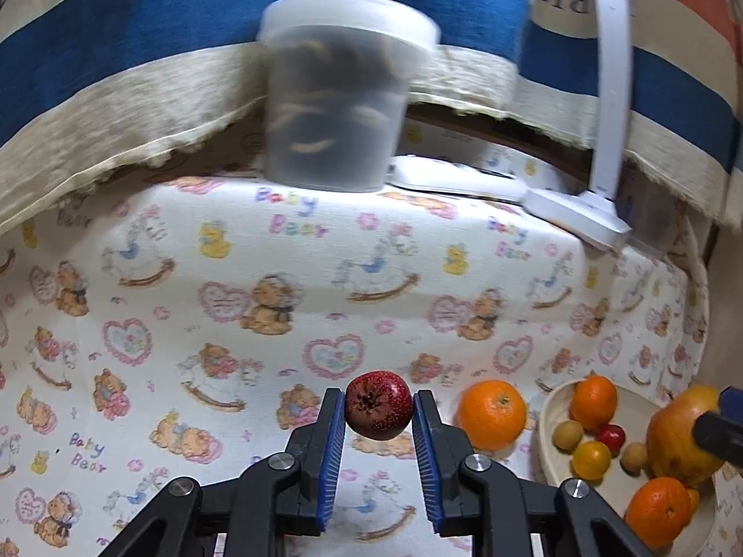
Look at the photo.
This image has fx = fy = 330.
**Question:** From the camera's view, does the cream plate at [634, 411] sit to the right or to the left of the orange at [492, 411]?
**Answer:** Right

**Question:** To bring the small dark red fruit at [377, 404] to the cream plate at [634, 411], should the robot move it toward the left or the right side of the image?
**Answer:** Right

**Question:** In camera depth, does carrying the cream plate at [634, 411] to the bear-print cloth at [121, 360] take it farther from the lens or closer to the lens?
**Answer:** Closer

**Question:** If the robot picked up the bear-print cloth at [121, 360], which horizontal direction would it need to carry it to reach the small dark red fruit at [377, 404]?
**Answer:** Right

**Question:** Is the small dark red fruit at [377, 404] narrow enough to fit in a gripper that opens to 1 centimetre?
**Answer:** No

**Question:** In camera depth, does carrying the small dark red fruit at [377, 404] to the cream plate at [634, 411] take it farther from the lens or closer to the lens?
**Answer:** Farther

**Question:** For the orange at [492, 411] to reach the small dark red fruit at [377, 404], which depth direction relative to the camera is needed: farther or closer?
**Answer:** Closer

